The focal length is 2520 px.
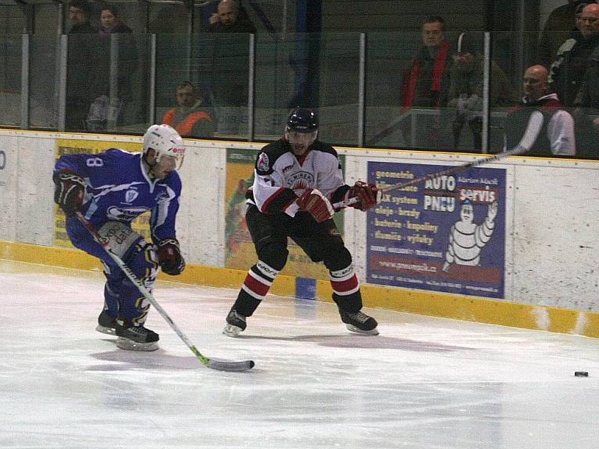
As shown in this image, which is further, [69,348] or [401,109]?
[401,109]

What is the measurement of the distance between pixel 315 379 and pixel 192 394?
93 centimetres

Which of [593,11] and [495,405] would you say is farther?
[593,11]

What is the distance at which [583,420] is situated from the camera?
30.3 feet

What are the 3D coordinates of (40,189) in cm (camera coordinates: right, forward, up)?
(-192, 1864, 26)

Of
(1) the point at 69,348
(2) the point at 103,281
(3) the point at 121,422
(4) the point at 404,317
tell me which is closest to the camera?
(3) the point at 121,422

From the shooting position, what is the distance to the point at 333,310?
48.7ft

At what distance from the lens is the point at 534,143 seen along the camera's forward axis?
539 inches

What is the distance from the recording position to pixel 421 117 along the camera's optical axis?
580 inches

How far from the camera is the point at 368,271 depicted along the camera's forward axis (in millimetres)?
15039

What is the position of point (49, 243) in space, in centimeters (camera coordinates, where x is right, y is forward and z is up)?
(-184, 1855, -14)

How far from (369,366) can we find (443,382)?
742 mm

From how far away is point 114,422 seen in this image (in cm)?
891

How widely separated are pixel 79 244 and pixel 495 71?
10.1 feet

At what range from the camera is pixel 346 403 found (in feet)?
32.0

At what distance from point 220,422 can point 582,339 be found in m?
4.29

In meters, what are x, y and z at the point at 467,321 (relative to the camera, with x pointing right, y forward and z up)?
(0.93, 14.03, -0.54)

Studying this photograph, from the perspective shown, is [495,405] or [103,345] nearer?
[495,405]

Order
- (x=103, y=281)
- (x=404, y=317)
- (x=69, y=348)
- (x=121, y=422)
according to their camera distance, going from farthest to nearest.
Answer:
(x=103, y=281) > (x=404, y=317) > (x=69, y=348) > (x=121, y=422)

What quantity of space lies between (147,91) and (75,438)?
30.4 ft

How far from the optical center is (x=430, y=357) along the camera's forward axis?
11.9 metres

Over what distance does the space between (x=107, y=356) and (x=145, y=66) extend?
609cm

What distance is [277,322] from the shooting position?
1388 cm
